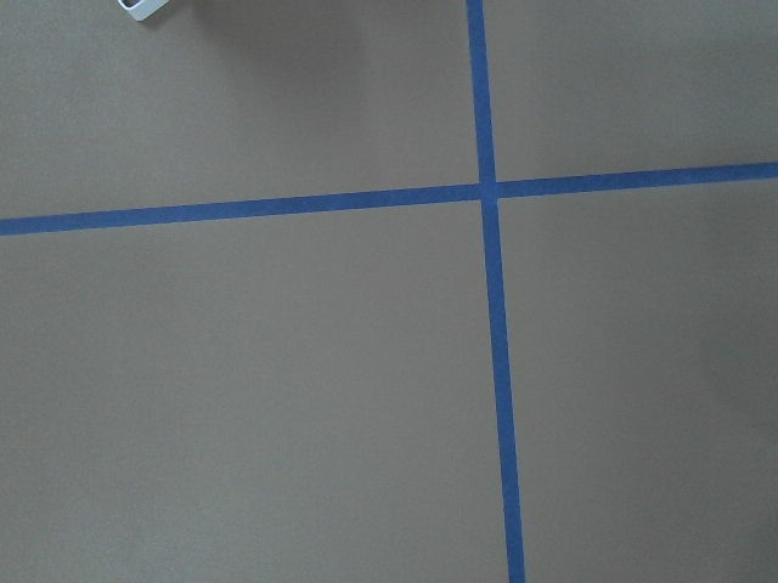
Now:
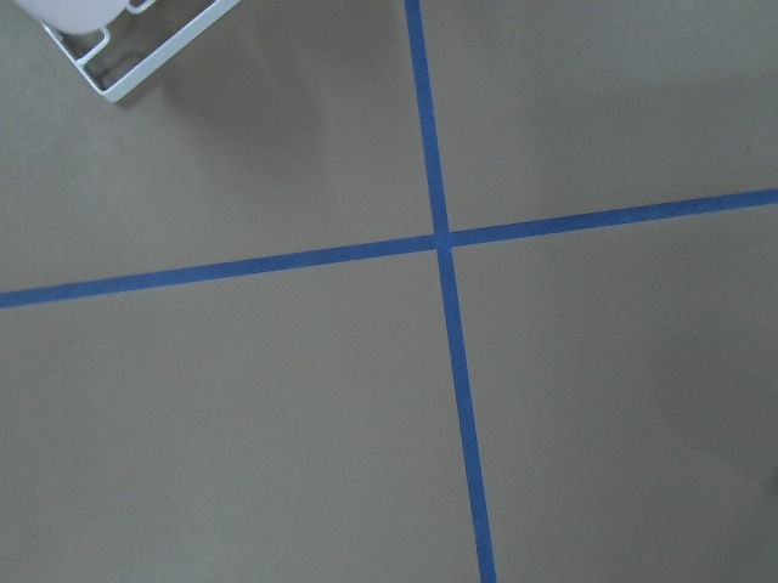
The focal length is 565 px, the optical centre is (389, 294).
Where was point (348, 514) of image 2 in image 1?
[371, 473]
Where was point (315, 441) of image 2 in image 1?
[340, 396]
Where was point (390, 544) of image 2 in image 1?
[414, 507]
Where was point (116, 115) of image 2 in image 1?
[140, 36]
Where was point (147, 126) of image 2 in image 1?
[175, 49]
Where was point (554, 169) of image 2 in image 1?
[613, 120]
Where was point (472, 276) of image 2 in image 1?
[517, 230]
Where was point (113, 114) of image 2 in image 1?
[138, 34]
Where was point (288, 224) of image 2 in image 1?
[323, 163]
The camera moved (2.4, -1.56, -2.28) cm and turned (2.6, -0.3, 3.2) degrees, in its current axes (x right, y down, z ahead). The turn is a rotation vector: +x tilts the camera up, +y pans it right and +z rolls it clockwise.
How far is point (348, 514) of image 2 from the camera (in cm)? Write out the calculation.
Match in image 1: (371, 473)
Lens distortion: small
With the camera's turn undone = (371, 473) rotated by (-2.6, 0.3, -3.2) degrees = (385, 502)
Parallax in x = 385 − 348 = 37 px
Pixels from centre = 385 − 389 = -4 px
Depth = (focal length × move right − pixels from centre × move ahead) ÷ parallax = (565 × 2.4 − (-4) × (-2.28)) ÷ 37 = (1356 − 9.12) ÷ 37 = 1346.88 ÷ 37 = 36.4 cm
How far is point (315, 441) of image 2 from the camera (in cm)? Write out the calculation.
Match in image 1: (340, 396)
Lens distortion: small
With the camera's turn undone = (340, 396) rotated by (-2.6, 0.3, -3.2) degrees = (349, 425)
Parallax in x = 349 − 315 = 34 px
Pixels from centre = 349 − 389 = -40 px
Depth = (focal length × move right − pixels from centre × move ahead) ÷ parallax = (565 × 2.4 − (-40) × (-2.28)) ÷ 34 = (1356 − 91.2) ÷ 34 = 1264.8 ÷ 34 = 37.2 cm
